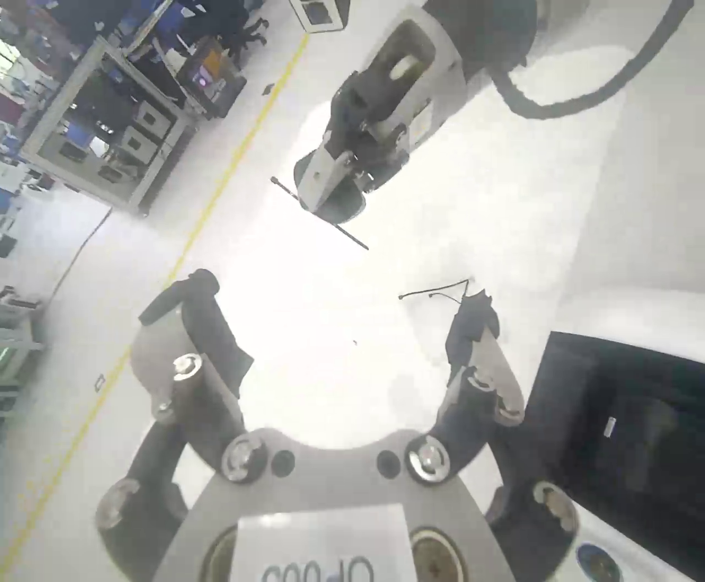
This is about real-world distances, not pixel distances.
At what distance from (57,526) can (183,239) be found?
2174 millimetres

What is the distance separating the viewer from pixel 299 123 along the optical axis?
1877 mm

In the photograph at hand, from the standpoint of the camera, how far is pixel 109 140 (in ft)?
7.966

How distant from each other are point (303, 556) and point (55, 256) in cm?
531.8

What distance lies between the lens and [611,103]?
0.312 m

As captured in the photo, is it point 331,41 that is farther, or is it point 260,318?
point 331,41

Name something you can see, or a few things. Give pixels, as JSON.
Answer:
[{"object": "loose tie", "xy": [435, 290]}]

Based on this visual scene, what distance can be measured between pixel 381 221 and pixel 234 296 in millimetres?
354

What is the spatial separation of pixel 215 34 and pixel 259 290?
3.634 metres

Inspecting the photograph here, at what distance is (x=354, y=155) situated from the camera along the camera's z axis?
152 millimetres

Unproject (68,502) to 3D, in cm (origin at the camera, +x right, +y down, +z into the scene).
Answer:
(-188.3, 147.9, 170.5)

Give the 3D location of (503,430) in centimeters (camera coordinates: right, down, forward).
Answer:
(5.2, 4.4, 7.7)

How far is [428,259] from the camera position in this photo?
1.191 feet

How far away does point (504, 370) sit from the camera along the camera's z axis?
87 millimetres

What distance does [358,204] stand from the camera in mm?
188

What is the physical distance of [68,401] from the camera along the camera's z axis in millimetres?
2149

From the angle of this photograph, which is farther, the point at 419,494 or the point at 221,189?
the point at 221,189

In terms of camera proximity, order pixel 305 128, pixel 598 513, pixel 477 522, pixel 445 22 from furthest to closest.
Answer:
1. pixel 305 128
2. pixel 598 513
3. pixel 445 22
4. pixel 477 522
